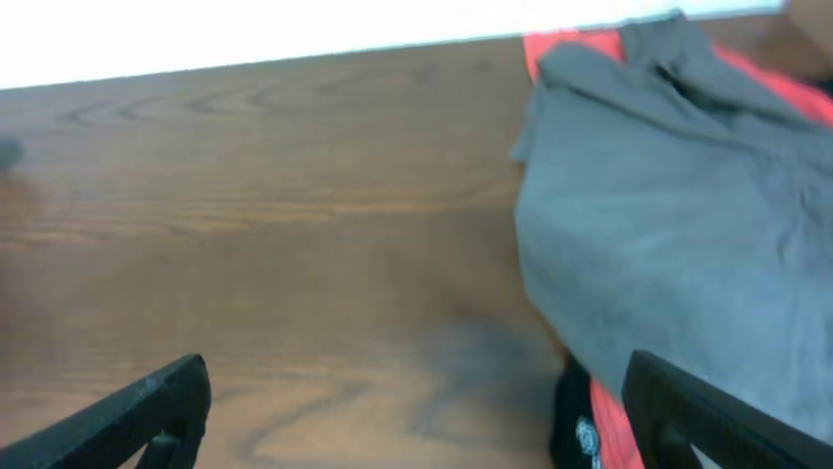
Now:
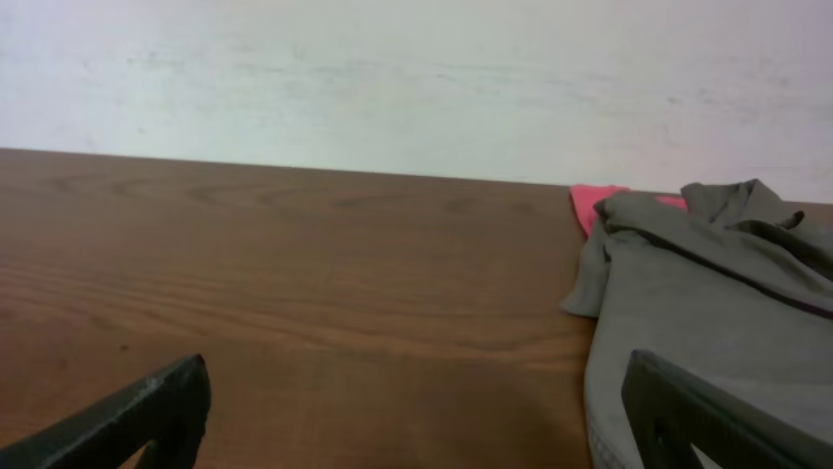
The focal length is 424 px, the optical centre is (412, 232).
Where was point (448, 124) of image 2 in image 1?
out of view
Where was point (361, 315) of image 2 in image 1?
[358, 190]
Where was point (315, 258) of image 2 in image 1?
[313, 149]
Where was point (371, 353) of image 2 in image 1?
[371, 216]
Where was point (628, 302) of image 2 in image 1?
[548, 151]
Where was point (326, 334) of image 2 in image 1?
[336, 208]
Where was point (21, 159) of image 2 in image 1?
[23, 98]
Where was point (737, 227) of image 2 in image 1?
[646, 68]
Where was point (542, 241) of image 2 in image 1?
[495, 99]
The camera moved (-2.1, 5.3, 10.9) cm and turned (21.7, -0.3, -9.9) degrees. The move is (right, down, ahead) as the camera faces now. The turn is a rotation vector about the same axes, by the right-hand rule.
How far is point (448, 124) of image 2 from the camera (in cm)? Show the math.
Match in image 1: out of view, so can't triangulate
Estimated depth ≈ 56.5 cm
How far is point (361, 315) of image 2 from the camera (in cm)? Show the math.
Match in image 1: (358, 190)
Lens distortion: small
Without the rotation = (358, 190) rotated by (-21.7, 0.3, 9.9) degrees = (353, 344)
Disparity in y = 344 − 315 = 29 px
Pixels from centre = 344 − 232 = 112 px
Depth = (focal length × move down − pixels from centre × move ahead) / disparity = (424 × 5.3 − 112 × 10.9) / 29 = (2247.2 − 1220.8) / 29 = 1026.4 / 29 = 35.4 cm
